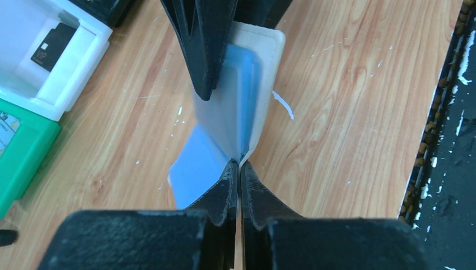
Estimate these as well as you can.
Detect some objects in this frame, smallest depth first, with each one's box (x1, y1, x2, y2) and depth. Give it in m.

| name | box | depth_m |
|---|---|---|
| black plastic part | [161, 0, 291, 101] | 0.113 |
| green box | [0, 99, 61, 219] | 0.256 |
| black memory card | [31, 22, 76, 71] | 0.329 |
| white plastic box | [0, 0, 112, 121] | 0.336 |

